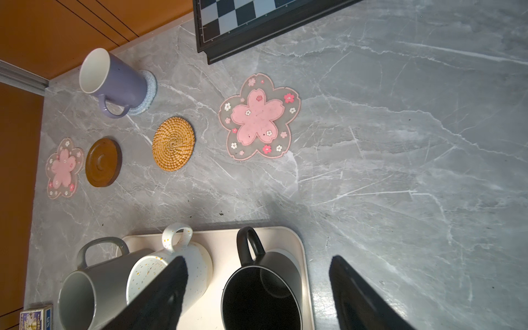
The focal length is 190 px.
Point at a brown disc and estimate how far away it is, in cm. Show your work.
Position in the image: (103, 158)
Opposite edges: (101, 186), (105, 138)
Size in the image = √((105 − 101)² + (186 − 138)²) = 48 px
Real size ≈ 10.8 cm
Distance from the camera = focal length × real size / size in the image = 190 × 10.8 / 48 = 42.8 cm
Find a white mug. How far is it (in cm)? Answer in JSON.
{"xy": [149, 266], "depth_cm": 28.3}
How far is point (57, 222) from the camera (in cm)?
47.5
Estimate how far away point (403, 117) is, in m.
0.265
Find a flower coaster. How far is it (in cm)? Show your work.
Position in the image: (257, 113)
Opposite edges: (246, 159), (268, 77)
Size in the image = √((268 − 246)² + (159 − 77)²) = 85 px
Real size ≈ 14.8 cm
Distance from the camera = focal length × real size / size in the image = 190 × 14.8 / 85 = 33.1 cm
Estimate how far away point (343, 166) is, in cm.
28.1
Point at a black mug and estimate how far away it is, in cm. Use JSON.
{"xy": [263, 290], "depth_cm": 27.8}
